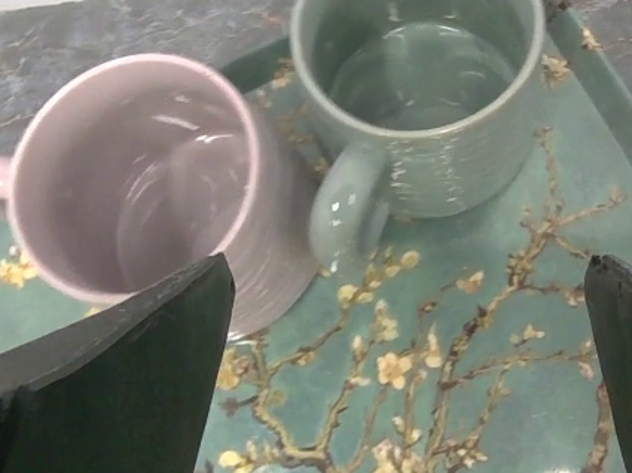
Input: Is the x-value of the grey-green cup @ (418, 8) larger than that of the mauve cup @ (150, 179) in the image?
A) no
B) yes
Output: B)
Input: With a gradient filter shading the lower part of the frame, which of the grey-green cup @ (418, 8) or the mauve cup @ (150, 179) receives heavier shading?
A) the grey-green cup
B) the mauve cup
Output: B)
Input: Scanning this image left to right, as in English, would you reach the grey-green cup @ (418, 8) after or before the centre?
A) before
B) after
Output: B)
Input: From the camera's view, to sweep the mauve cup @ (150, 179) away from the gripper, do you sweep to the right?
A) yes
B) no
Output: B)
